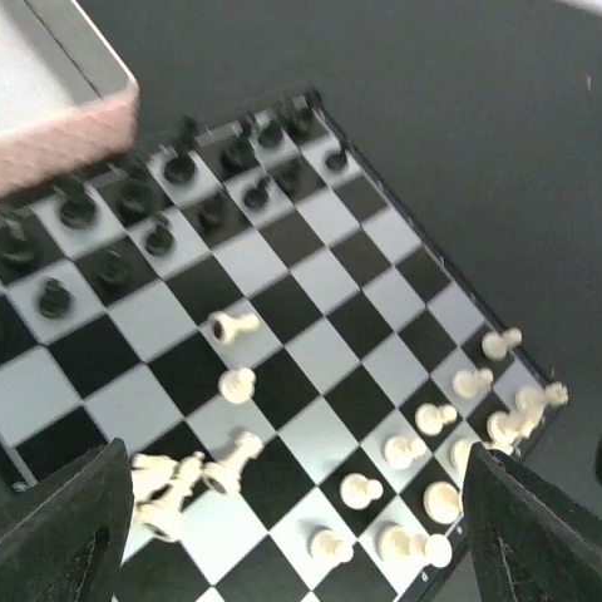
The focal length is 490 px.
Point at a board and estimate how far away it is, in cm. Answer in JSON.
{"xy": [371, 320], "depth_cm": 28.5}
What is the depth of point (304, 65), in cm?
37.3
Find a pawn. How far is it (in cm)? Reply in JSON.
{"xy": [465, 383], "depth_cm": 28.5}
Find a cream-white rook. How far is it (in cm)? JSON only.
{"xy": [433, 417], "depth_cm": 26.6}
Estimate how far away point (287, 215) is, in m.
0.29
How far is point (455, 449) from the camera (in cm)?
26.5
